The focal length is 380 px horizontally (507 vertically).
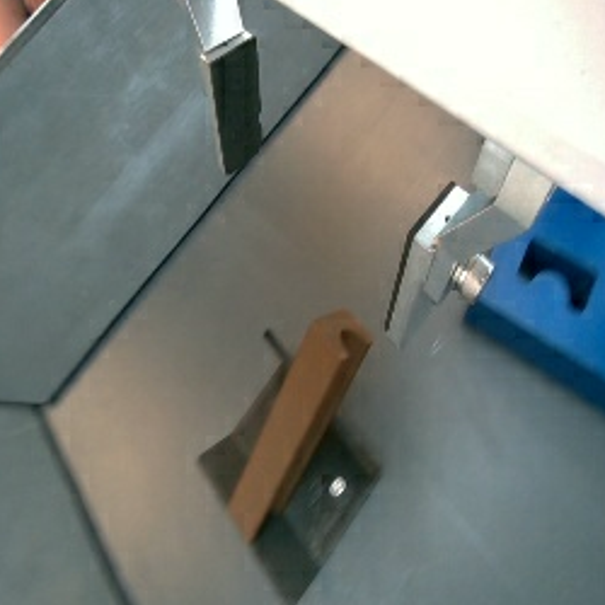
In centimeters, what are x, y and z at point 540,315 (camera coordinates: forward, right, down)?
(29.5, 18.5, 0.8)

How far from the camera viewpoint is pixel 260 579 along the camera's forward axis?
0.327 meters

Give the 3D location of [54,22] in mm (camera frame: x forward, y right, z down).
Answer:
(359, -242, -205)

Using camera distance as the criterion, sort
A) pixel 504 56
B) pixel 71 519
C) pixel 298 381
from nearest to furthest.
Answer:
1. pixel 504 56
2. pixel 298 381
3. pixel 71 519

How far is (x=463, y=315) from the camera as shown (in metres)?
0.354

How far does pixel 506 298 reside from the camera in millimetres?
303

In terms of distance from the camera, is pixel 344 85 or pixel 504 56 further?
pixel 344 85

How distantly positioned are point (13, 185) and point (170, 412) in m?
0.232

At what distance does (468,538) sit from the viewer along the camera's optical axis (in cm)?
30.7

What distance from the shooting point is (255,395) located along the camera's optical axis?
14.61 inches

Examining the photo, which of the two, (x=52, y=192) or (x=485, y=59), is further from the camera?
(x=52, y=192)

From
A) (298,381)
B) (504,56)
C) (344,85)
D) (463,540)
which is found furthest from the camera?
(344,85)

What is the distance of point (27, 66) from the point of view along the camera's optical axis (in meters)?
0.357

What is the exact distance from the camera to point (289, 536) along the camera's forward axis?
32.1cm

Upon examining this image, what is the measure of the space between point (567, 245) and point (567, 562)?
0.607 ft

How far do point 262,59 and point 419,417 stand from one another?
33.9 cm

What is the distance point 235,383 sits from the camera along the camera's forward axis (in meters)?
0.378

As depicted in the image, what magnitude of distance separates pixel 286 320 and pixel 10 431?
30.1cm

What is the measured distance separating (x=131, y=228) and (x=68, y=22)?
15.9 cm

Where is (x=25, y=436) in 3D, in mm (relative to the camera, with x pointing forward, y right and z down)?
(388, -291, 106)

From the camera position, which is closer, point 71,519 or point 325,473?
point 325,473

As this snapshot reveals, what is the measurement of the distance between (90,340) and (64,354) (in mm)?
29

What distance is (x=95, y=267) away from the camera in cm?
40.4
